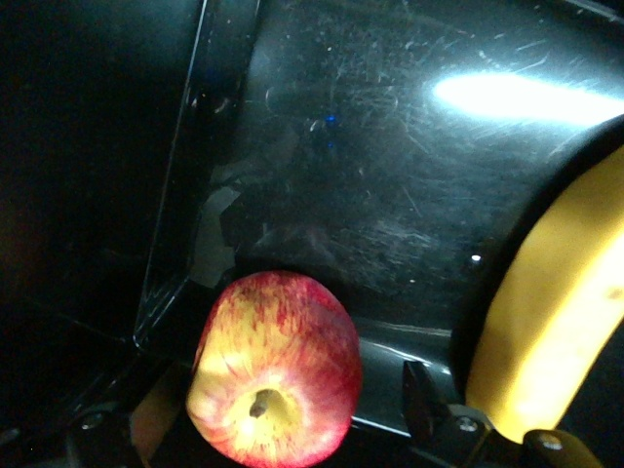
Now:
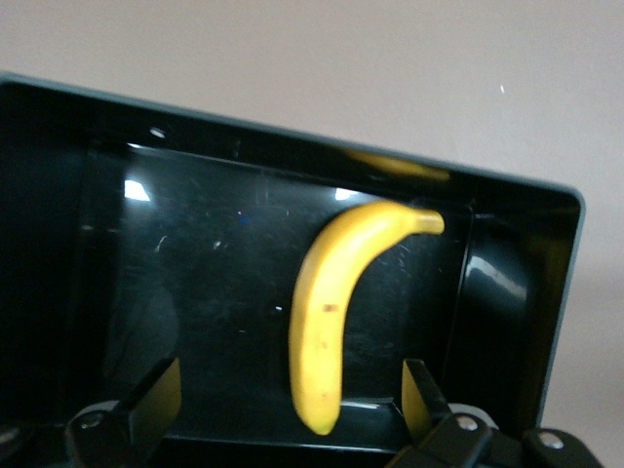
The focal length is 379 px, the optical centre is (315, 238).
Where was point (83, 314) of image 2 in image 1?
[174, 200]
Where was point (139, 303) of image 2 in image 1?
[261, 201]
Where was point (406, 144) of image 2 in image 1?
out of view
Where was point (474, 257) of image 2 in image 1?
out of view
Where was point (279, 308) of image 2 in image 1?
[480, 257]
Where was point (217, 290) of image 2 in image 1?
[389, 206]
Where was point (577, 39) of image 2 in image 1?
out of view
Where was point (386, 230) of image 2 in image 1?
out of view
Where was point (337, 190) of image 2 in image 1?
out of view
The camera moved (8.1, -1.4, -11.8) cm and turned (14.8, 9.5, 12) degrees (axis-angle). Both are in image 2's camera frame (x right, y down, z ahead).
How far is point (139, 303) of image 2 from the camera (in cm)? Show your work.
Match in image 1: (261, 201)
Lens distortion: small
Corrected for the turn = (261, 201) rotated by (-14.8, -9.5, -12) degrees = (197, 319)
Parallax in x = 197 − 139 = 58 px
Pixels from centre = 197 − 315 = -118 px
Depth = (focal length × move right − pixels from centre × move ahead) ÷ parallax = (379 × 8.1 − (-118) × (-11.8)) ÷ 58 = (3069.9 − 1392.4) ÷ 58 = 1677.5 ÷ 58 = 28.9 cm
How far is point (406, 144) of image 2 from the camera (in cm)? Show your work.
Match in image 1: out of view, so can't triangulate
Depth by eye ≈ 30.4 cm
